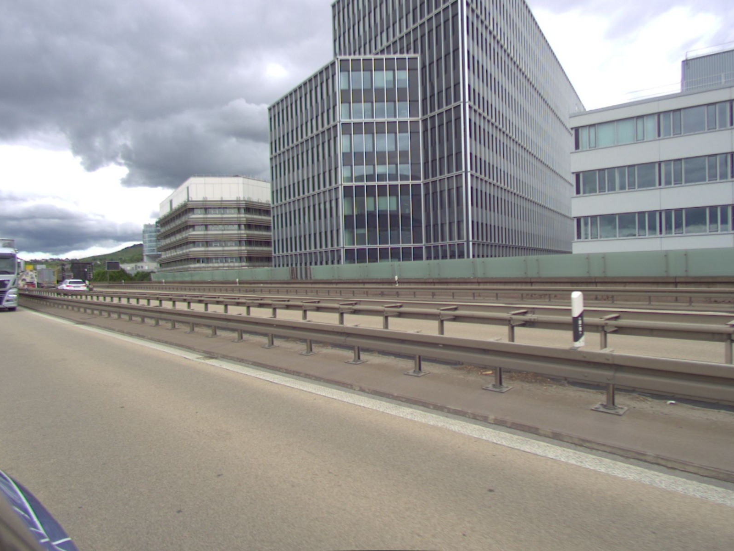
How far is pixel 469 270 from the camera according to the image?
78.8ft

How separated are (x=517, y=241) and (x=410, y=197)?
70.1 ft

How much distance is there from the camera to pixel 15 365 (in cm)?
894

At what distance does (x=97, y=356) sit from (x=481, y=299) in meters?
18.1

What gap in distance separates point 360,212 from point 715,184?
40574mm

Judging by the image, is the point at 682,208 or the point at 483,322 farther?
the point at 682,208

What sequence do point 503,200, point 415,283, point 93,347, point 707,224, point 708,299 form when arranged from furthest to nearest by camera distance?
point 503,200
point 707,224
point 415,283
point 708,299
point 93,347

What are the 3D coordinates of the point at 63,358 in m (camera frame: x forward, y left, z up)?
(9.60, 6.16, -1.64)

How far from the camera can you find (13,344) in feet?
40.0

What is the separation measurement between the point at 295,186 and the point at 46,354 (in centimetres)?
6519

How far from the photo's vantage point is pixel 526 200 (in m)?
78.1

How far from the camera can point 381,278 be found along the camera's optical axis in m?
29.1

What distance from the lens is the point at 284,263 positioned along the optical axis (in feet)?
255

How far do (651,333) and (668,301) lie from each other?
559 inches

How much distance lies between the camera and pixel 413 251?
62.7 metres

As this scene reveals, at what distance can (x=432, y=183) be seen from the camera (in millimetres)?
60967

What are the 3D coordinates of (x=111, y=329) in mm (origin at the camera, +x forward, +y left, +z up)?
(14868, 8065, -1652)

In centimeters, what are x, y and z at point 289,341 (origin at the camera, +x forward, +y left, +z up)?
(988, 165, -137)

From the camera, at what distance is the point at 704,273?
650 inches

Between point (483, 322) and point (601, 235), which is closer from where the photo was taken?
point (483, 322)

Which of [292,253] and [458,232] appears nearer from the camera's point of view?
[458,232]

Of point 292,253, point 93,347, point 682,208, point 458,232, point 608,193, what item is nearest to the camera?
point 93,347

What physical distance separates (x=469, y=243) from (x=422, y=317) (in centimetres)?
4955
